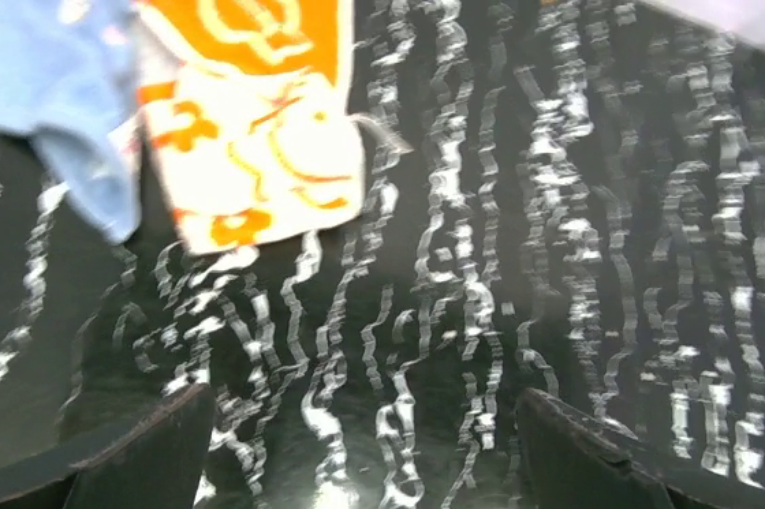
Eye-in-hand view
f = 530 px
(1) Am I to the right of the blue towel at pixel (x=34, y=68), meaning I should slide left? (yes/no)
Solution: Yes
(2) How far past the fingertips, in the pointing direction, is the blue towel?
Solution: It's 0.286 m.
